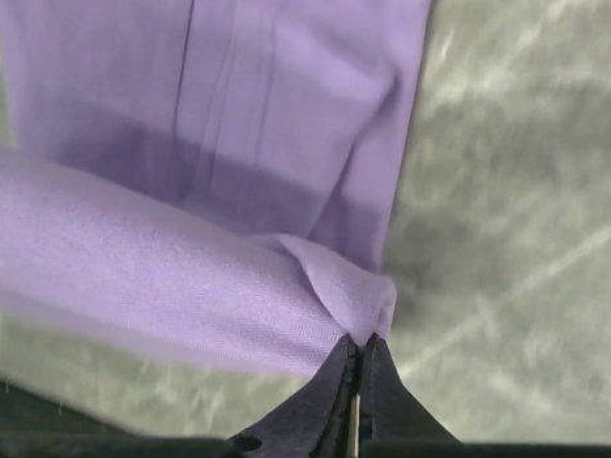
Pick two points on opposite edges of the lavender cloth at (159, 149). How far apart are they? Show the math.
Actual size ≈ 20.6 cm
Endpoints: (16, 132), (396, 179)
Apparent size = √((396 − 16)² + (179 − 132)²) = 383 px
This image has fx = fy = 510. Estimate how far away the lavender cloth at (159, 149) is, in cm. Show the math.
Distance = focal length × actual size / apparent size = 510 × 20.6 / 383 = 27.4 cm
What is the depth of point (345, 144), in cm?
26.4
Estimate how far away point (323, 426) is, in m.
0.083
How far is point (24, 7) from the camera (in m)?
0.249
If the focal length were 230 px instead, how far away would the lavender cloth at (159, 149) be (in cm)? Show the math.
Distance = focal length × actual size / apparent size = 230 × 20.6 / 383 = 12.4 cm
